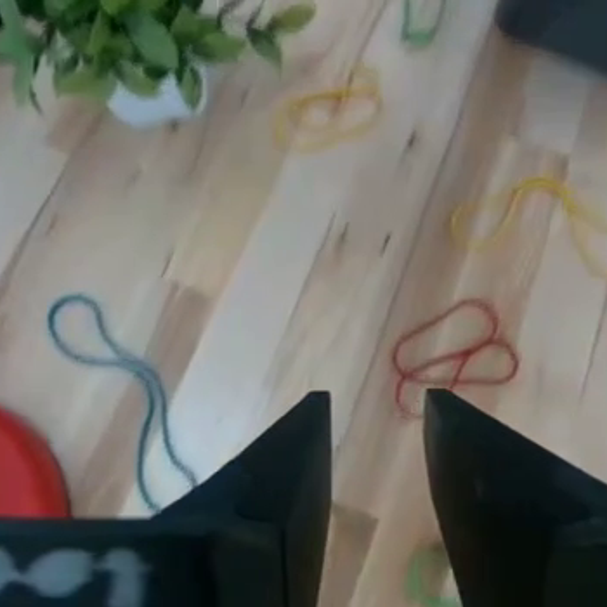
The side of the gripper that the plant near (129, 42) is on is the left.
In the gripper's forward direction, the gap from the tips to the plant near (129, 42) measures 190 mm.
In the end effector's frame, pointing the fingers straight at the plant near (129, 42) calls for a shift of 105 mm left and 87 mm up.
